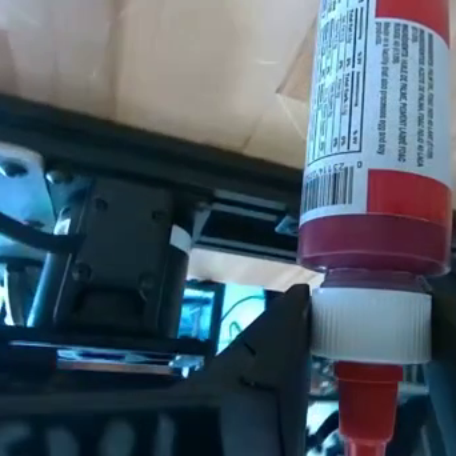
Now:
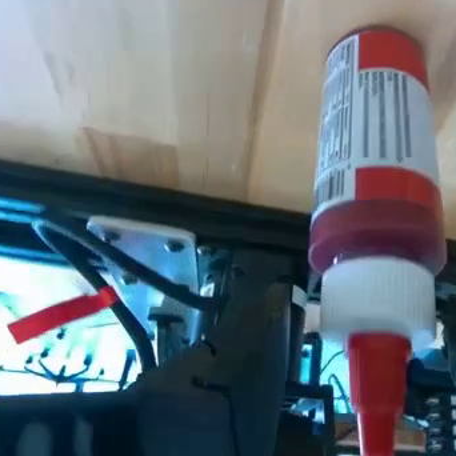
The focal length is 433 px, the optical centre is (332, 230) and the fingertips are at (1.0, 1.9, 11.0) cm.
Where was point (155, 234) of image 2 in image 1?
out of view
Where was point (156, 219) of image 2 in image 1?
out of view
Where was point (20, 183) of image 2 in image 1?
out of view
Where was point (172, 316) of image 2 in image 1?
[29, 259]
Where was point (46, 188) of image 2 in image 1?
out of view
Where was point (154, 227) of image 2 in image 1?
out of view
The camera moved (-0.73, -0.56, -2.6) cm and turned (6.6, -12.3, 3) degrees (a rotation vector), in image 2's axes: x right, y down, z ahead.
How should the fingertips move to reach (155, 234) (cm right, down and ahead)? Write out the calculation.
Match in image 1: out of view, so can't triangulate
Depth by eye ≈ 20.7 cm
Right of the camera = (x - centre x) · depth / focal length = (155 - 332) · 20.7 / 433 = -8.5 cm
Down from the camera = (y - centre y) · depth / focal length = (234 - 230) · 20.7 / 433 = 0.2 cm
Offset = (right, down, depth) - fingertips = (-8.5, 0.2, 20.7) - (1.0, 1.9, 11.0) = (-9.5, -1.7, 9.7) cm
Between the fingers? no
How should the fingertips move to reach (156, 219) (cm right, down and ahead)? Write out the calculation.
Match in image 1: out of view, so can't triangulate
Depth by eye ≈ 21.2 cm
Right of the camera = (x - centre x) · depth / focal length = (156 - 332) · 21.2 / 433 = -8.6 cm
Down from the camera = (y - centre y) · depth / focal length = (219 - 230) · 21.2 / 433 = -0.5 cm
Offset = (right, down, depth) - fingertips = (-8.6, -0.5, 21.2) - (1.0, 1.9, 11.0) = (-9.6, -2.4, 10.2) cm
Between the fingers? no
